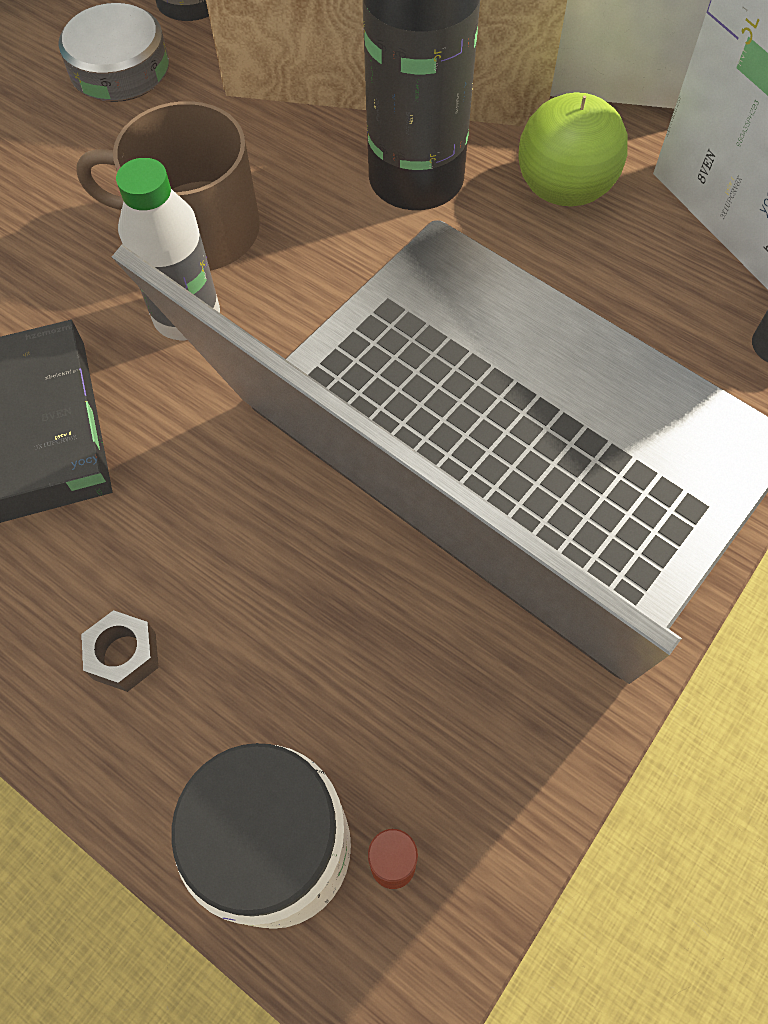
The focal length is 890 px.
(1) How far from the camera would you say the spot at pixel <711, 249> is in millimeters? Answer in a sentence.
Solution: In this image, the depth of the spot at pixel <711, 249> is roughly 671 mm.
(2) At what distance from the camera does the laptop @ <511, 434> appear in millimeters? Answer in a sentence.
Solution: The laptop @ <511, 434> appears at a camera distance of 588 mm.
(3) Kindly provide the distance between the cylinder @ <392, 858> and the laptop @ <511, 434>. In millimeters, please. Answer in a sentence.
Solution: The vector from the cylinder @ <392, 858> to the laptop @ <511, 434> has a length of 280 mm.
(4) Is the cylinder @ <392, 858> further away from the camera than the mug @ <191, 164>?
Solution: No.
